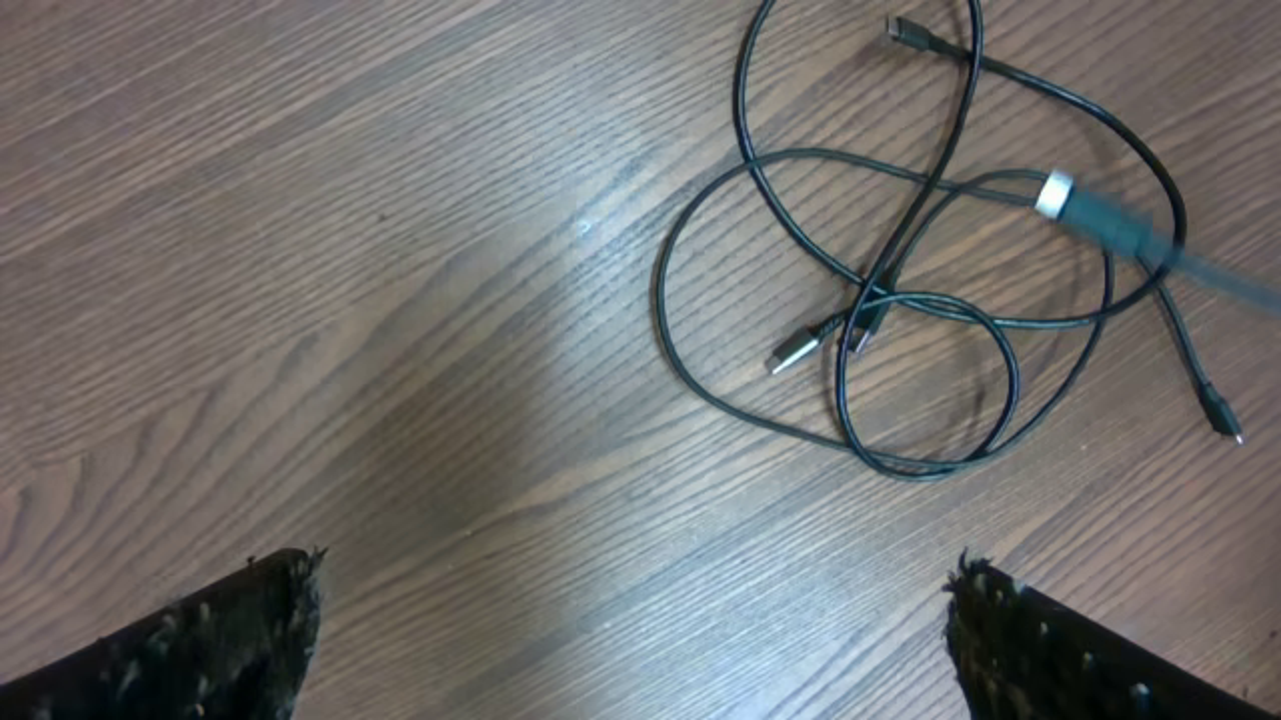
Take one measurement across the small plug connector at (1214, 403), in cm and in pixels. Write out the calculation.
True span: about 3.3 cm
Edge pixels: (1205, 385), (1231, 437)
Apparent span = sqrt((1231 - 1205)^2 + (437 - 385)^2) = 58 px
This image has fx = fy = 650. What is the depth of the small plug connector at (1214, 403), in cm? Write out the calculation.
Distance from the camera = focal length * true span / apparent span = 650 * 3.3 / 58 = 37.0 cm
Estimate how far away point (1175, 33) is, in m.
0.357
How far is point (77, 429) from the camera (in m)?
0.299
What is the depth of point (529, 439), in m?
0.328
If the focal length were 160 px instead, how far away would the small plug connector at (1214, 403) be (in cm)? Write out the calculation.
Distance from the camera = focal length * true span / apparent span = 160 * 3.3 / 58 = 9.1 cm
